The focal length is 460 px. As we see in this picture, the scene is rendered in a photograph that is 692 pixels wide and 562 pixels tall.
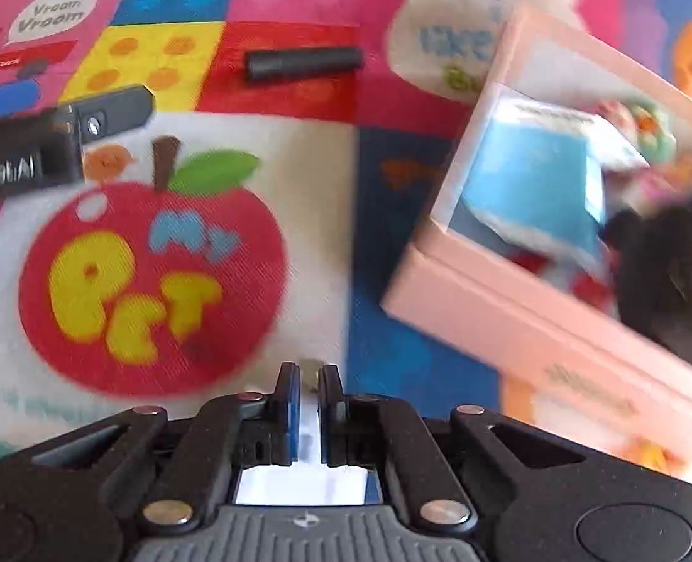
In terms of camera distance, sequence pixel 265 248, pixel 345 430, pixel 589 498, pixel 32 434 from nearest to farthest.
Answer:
pixel 589 498 < pixel 345 430 < pixel 32 434 < pixel 265 248

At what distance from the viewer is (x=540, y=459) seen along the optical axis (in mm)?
75

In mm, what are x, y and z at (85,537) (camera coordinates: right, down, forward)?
(-32, 33, 46)

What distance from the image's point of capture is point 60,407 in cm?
17.1

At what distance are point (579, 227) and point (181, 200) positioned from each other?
0.618ft

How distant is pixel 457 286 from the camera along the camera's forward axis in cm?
16.6

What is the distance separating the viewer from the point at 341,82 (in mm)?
278

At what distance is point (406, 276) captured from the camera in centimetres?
17.8

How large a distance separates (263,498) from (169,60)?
0.888 feet

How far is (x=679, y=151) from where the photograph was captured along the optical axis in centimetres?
24.9

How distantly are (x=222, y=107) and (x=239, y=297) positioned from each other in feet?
0.408

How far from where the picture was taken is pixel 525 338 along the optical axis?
0.173 meters

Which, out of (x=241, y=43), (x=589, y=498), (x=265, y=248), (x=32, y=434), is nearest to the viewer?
(x=589, y=498)

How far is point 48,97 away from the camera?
0.815 ft

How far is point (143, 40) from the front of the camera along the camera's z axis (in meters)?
0.282

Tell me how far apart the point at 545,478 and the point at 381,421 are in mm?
36

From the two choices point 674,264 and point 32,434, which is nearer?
point 674,264

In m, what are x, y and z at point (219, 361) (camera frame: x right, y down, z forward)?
(-0.053, 0.034, 0.192)

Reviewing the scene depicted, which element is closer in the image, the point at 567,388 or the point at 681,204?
the point at 681,204

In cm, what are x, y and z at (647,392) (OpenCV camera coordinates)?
(12.5, 4.7, 16.1)

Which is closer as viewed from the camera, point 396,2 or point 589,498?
point 589,498

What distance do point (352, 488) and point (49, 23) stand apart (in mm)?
407

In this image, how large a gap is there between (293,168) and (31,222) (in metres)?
0.146
